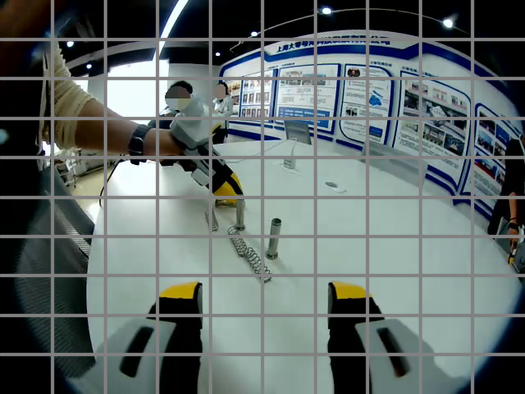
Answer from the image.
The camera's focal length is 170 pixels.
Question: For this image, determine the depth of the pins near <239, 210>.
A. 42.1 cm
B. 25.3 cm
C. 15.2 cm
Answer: B. 25.3 cm

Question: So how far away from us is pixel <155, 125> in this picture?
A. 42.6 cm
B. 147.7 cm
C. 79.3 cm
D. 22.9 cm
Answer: C. 79.3 cm

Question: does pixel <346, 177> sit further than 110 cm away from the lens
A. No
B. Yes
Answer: A. No

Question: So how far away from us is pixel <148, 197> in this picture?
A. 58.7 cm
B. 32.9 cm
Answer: B. 32.9 cm

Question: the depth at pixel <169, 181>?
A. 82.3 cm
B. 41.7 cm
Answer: B. 41.7 cm

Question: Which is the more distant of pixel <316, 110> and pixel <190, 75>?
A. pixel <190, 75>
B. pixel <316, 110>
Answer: A. pixel <190, 75>

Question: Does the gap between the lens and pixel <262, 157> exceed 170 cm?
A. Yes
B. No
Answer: B. No

